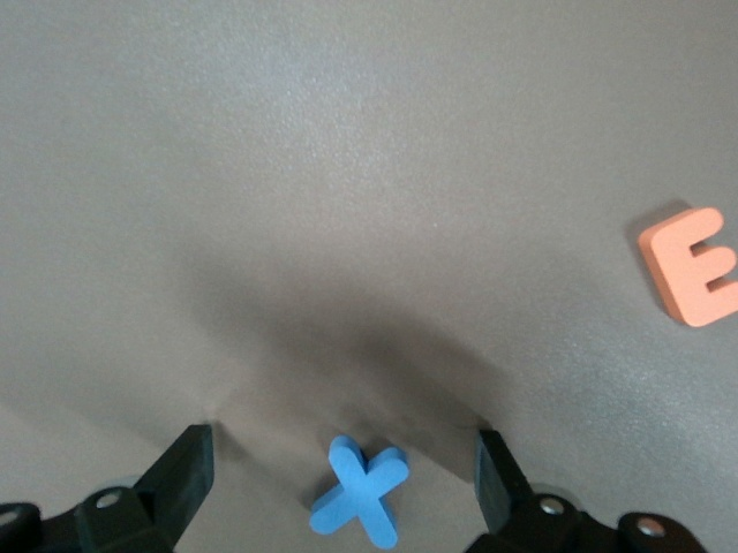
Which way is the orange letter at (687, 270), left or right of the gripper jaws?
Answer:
right
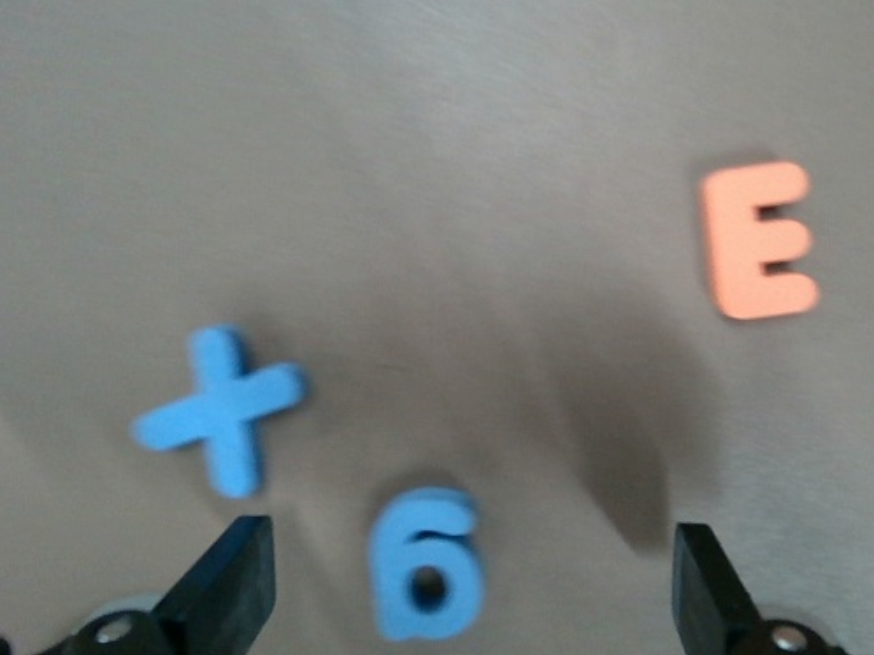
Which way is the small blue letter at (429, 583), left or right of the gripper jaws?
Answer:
left
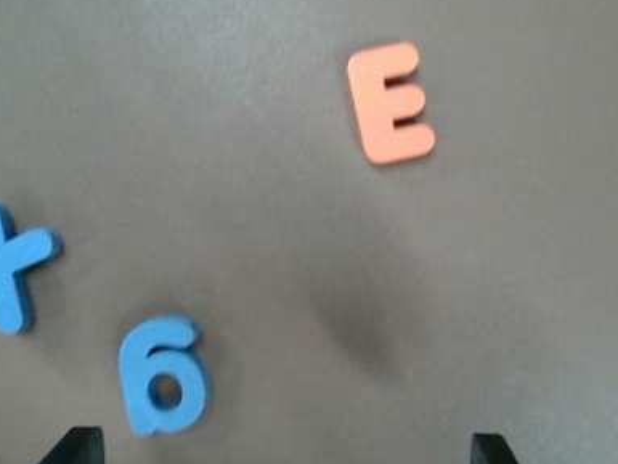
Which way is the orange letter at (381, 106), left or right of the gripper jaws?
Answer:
right
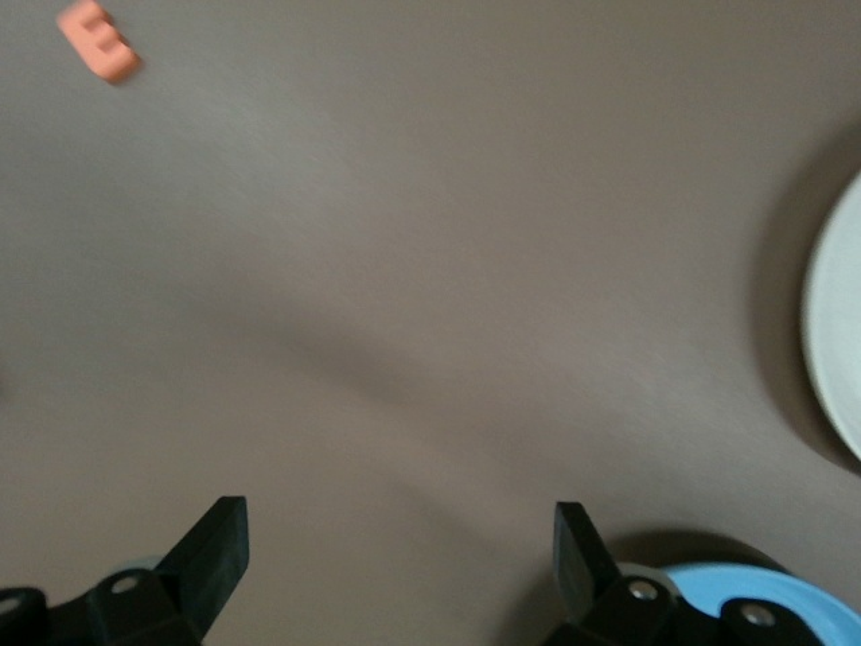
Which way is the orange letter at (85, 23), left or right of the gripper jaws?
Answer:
left
